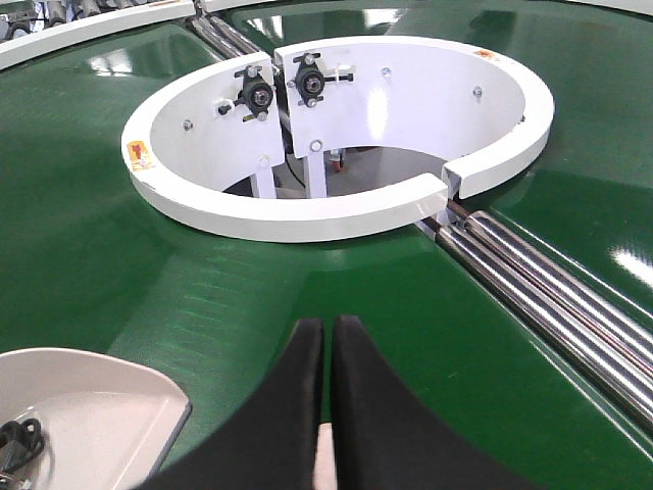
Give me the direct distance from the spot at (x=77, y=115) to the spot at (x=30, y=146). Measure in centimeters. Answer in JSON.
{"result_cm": 11.1}
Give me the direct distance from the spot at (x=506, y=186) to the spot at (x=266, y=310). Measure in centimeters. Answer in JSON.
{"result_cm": 34.9}
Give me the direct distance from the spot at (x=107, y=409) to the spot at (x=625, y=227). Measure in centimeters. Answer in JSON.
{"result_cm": 55.1}
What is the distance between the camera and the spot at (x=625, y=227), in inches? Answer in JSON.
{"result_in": 22.2}
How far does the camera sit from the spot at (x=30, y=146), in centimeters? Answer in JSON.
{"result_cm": 81.8}
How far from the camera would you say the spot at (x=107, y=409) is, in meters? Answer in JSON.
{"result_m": 0.417}
